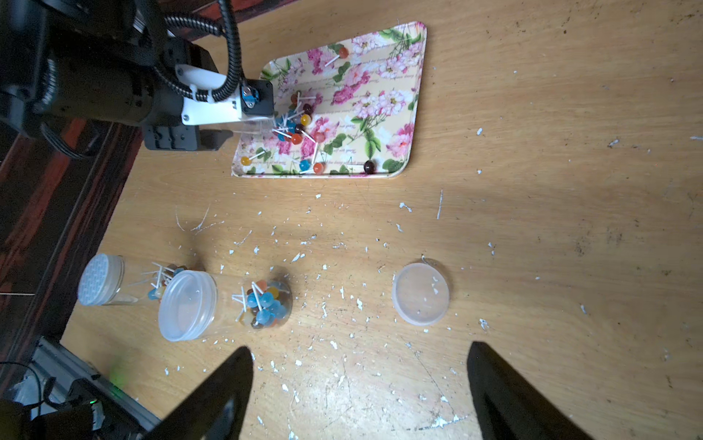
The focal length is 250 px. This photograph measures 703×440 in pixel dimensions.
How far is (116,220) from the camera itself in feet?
1.789

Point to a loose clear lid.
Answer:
[420,293]

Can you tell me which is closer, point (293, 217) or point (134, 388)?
point (293, 217)

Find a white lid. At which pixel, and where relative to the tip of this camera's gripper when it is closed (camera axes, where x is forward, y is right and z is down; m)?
(111, 280), offset (0.184, -0.280, 0.015)

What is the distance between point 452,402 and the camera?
0.213 m

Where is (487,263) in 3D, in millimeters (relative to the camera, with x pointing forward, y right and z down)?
(231, 123, 39)

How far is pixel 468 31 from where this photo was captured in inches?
12.10

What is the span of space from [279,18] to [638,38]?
54.7 cm

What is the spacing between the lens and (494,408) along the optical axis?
84 millimetres

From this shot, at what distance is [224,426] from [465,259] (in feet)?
0.722

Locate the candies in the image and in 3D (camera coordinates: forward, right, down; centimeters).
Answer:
[297,129], at (37.5, -9.0, -12.6)

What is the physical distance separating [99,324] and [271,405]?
16.94 inches

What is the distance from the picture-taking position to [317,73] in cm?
39.9

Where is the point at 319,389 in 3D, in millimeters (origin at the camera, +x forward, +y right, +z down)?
(263, -39, 171)

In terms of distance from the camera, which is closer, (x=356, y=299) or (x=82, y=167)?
(x=356, y=299)

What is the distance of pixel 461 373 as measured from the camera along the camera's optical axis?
0.216 meters

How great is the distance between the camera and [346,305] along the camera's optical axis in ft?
0.905

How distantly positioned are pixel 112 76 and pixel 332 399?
0.325 metres

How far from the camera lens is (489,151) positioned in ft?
0.845

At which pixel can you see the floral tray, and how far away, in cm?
(384, 88), 33.3 cm

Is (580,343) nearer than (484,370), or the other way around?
(484,370)
